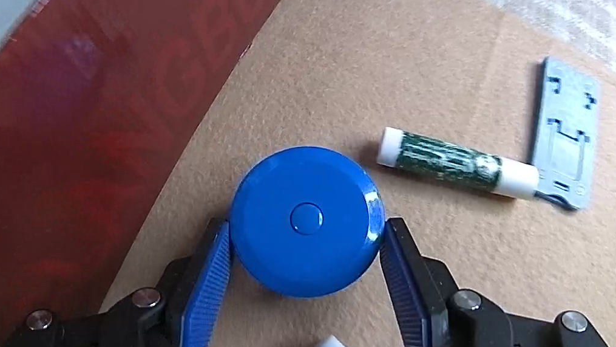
Once the photo is flipped top to bottom, which side of the frame holds the green-wrapped tube, right or left? -> right
In a left-right mirrored copy of the photo, which side of the round blue plastic lid is the green-wrapped tube on, left or right? -> left
